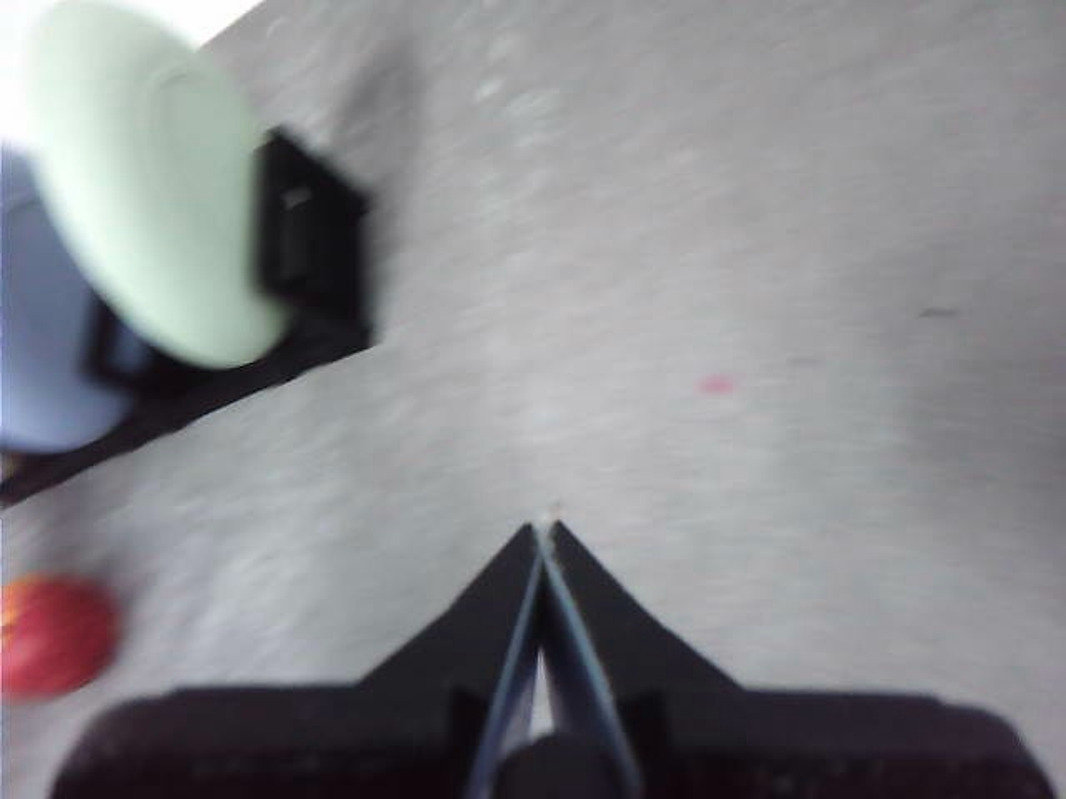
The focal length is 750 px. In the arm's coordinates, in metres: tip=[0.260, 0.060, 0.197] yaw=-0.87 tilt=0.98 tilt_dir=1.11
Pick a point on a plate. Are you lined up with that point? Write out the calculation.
Plate: pixel (145, 137)
Spot straight below the gripper: (796, 677)
Offset right in the image: about -0.231 m
Offset up in the image: about 0.238 m
Image right, in the arm's axes = (cos(yaw), sin(yaw)) = (cos(-0.87), sin(-0.87)) = (0.645, -0.764)
Image up, in the arm's axes = (-sin(yaw), cos(yaw)) = (0.764, 0.645)
Move = offset right * image right + offset up * image up = -0.231 * (0.645, -0.764) + 0.238 * (0.764, 0.645) = (0.033, 0.330) m
Target = tip + move = (0.260, 0.060) + (0.033, 0.330) = (0.293, 0.390) m
Distance to move = sqrt(0.033^2 + 0.330^2) = 0.332 m
Lined up (within 0.02 m)? 0.332 >= 0.02, so no
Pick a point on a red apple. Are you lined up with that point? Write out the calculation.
Red apple: pixel (60, 623)
Spot straight below the gripper: (796, 677)
Offset right in the image: about -0.404 m
Offset up in the image: about 0.049 m
Image right, in the arm's axes = (cos(yaw), sin(yaw)) = (cos(-0.87), sin(-0.87)) = (0.645, -0.764)
Image up, in the arm's axes = (-sin(yaw), cos(yaw)) = (0.764, 0.645)
Move = offset right * image right + offset up * image up = -0.404 * (0.645, -0.764) + 0.049 * (0.764, 0.645) = (-0.223, 0.340) m
Target = tip + move = (0.260, 0.060) + (-0.223, 0.340) = (0.037, 0.400) m
Distance to move = sqrt((-0.223)^2 + 0.340^2) = 0.407 m
Lined up (within 0.02 m)? 0.407 >= 0.02, so no
